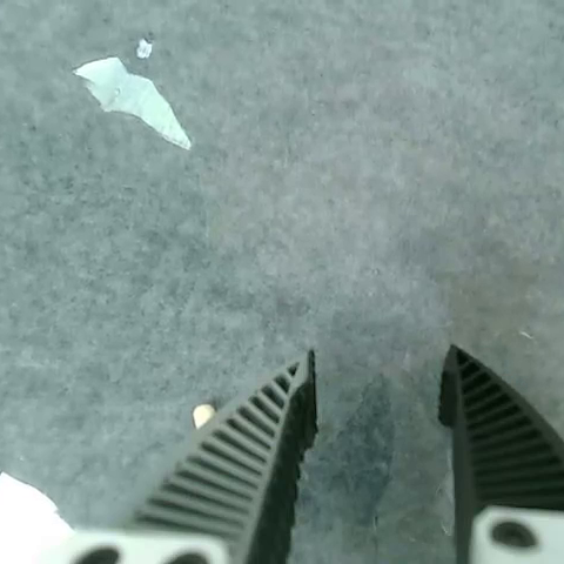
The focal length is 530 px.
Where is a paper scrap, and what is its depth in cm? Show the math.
Pixel: (132, 95)
Edges: (81, 64), (187, 135)
Span in pixels = √((187 - 81)² + (135 - 64)²) = 128 px
True span ≈ 4.0 cm
Depth = focal length · true span / span in pixels = 530 · 4.0 / 128 = 16.6 cm
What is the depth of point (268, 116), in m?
0.177
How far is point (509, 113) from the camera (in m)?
0.196
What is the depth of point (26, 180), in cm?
15.8
